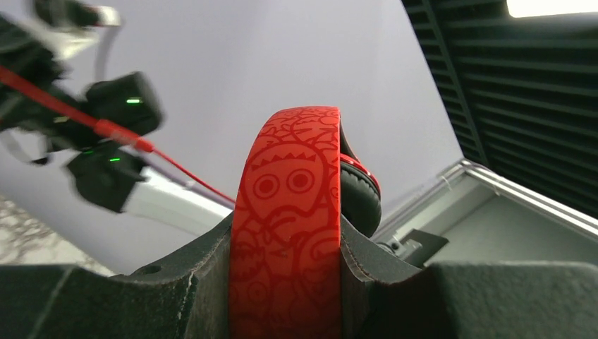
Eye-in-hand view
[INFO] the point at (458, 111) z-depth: 2.90 meters
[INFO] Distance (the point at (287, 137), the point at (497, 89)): 2.70 meters
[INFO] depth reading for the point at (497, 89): 2.29 meters
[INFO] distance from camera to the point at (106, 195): 0.36 meters
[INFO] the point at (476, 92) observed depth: 2.51 meters
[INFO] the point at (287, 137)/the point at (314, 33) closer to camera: the point at (287, 137)
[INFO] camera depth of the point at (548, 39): 1.71 meters
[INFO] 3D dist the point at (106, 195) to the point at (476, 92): 2.81 meters
